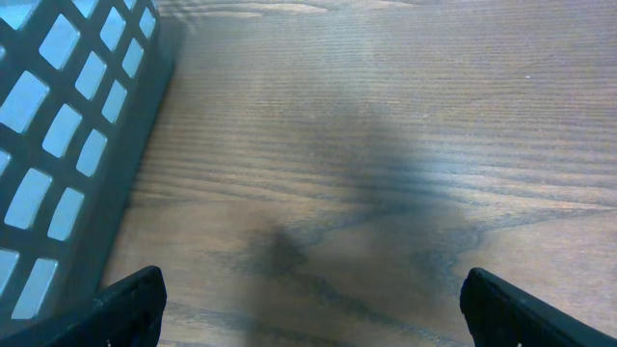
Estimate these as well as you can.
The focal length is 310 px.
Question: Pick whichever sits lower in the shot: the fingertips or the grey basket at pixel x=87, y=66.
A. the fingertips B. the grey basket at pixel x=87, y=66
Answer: A

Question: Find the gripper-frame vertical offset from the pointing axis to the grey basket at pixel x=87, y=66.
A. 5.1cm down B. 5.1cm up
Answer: B

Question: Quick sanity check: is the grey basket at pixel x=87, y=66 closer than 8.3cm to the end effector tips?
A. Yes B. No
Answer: B

